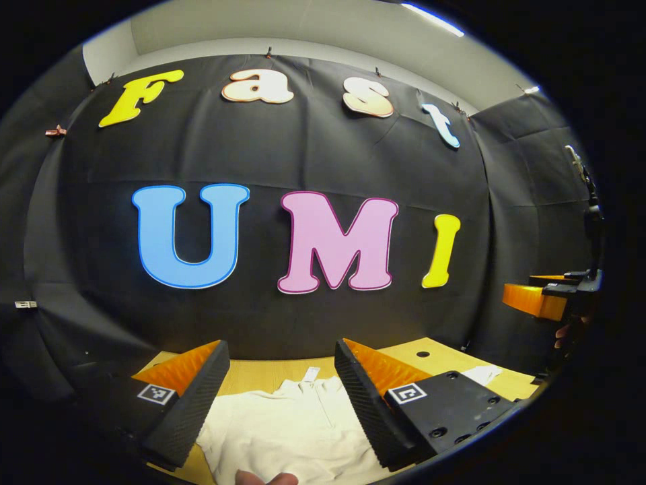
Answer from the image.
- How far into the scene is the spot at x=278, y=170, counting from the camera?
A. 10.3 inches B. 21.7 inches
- B
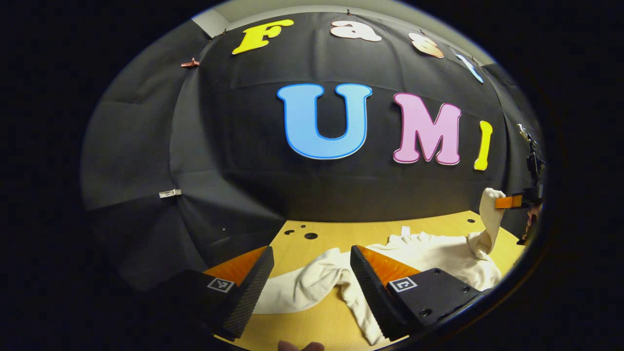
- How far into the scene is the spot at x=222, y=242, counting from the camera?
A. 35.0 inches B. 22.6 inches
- B
